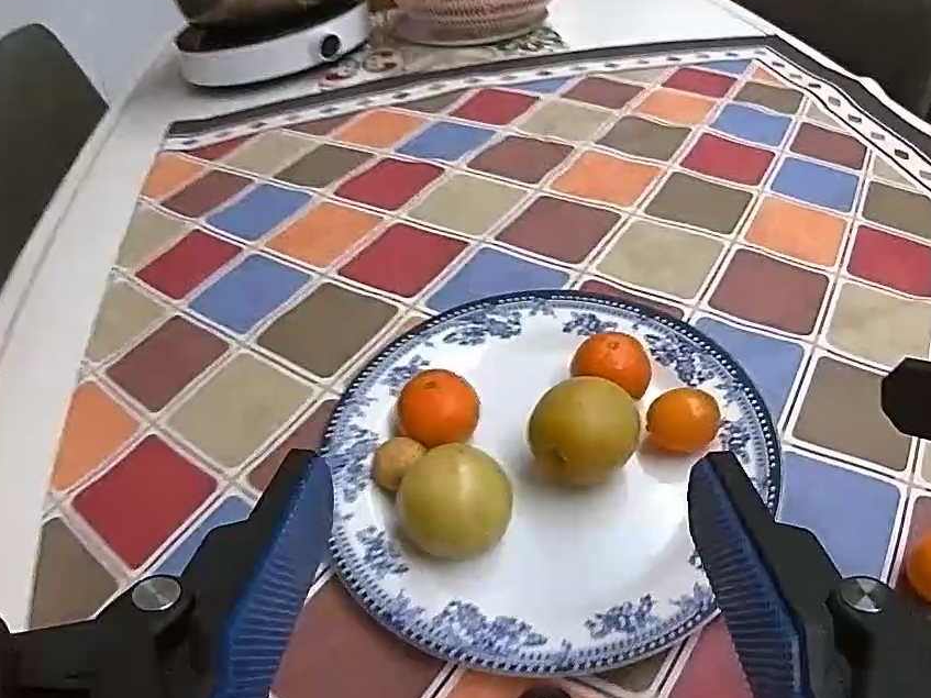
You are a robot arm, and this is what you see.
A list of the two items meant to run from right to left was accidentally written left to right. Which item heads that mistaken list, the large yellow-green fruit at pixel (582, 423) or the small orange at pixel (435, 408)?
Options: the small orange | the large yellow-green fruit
the small orange
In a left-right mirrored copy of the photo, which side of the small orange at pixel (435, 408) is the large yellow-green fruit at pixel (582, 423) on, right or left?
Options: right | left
left
